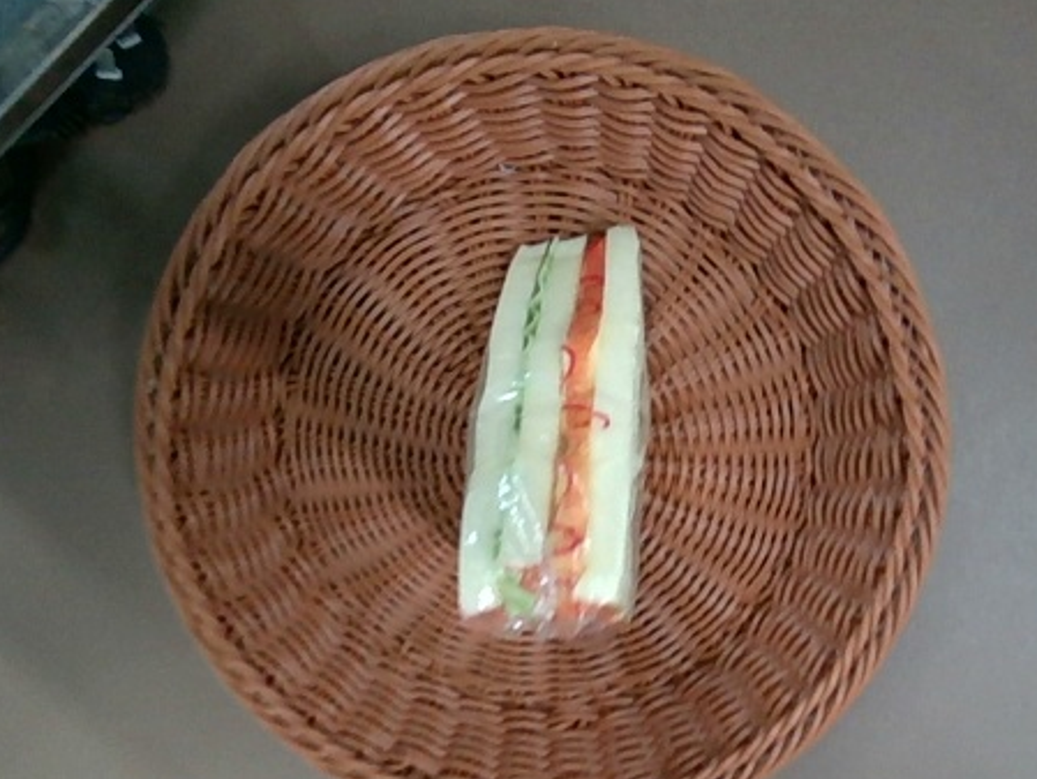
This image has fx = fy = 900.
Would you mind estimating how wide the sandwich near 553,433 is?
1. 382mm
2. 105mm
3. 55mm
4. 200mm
3

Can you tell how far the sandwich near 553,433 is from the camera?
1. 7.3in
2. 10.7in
2

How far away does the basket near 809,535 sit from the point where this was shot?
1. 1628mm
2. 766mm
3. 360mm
3

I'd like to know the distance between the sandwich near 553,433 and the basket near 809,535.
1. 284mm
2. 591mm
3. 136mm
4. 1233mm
3

